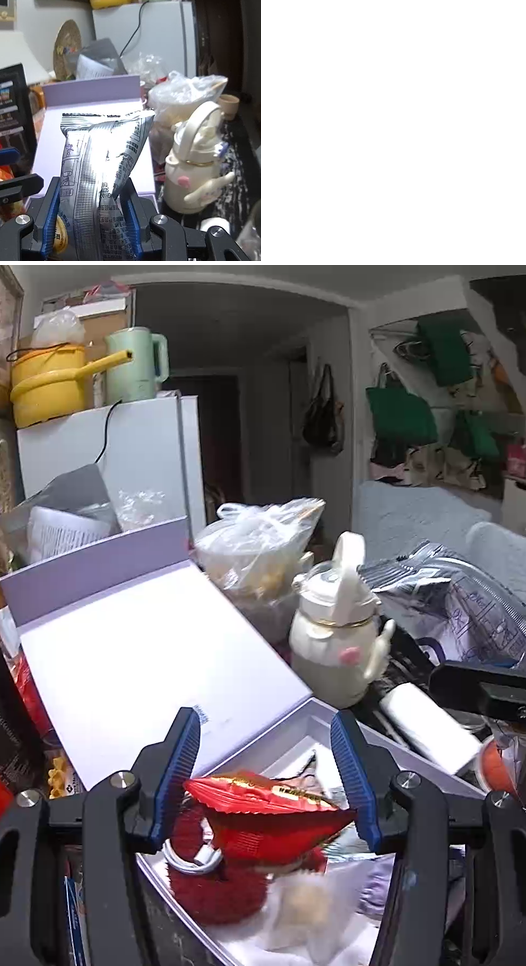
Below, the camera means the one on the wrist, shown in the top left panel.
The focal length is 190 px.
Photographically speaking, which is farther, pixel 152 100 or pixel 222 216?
pixel 152 100

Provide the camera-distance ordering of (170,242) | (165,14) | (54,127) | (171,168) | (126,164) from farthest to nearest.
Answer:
(165,14) > (54,127) > (171,168) > (126,164) > (170,242)

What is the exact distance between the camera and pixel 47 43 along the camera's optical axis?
2.275 feet

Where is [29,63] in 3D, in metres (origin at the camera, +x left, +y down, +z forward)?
(0.323, -0.222, 0.545)

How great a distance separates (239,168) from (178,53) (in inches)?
24.67

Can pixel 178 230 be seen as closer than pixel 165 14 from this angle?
Yes

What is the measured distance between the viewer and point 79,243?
0.226 ft

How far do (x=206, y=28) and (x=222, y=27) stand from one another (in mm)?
321

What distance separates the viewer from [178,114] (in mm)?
382

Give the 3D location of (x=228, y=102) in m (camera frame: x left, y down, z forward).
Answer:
(-0.350, -0.096, 0.618)

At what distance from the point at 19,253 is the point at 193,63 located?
37.66 inches

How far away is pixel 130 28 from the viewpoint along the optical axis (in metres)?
0.849

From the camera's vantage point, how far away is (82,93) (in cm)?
41.3

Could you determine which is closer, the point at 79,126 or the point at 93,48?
the point at 79,126

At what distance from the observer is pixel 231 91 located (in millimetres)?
3243

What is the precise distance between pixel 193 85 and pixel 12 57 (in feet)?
1.755

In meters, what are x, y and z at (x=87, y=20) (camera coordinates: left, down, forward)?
(0.220, -0.632, 0.960)

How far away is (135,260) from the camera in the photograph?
0.228 ft

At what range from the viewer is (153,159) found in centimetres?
46.5

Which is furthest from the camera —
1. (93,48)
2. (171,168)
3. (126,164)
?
(93,48)

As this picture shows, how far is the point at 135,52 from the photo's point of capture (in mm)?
906

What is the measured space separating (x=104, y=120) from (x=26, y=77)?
0.510 meters

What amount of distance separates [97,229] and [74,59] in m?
0.591
